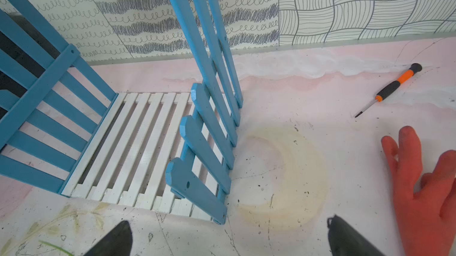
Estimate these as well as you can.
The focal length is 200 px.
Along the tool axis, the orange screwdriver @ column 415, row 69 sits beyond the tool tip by 27 cm.
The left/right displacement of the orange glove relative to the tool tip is 22 cm right.
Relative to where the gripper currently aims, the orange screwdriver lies 31 cm right and 0 cm up.
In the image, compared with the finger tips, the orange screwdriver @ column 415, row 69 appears higher.
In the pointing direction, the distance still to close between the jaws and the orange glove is 9 cm.
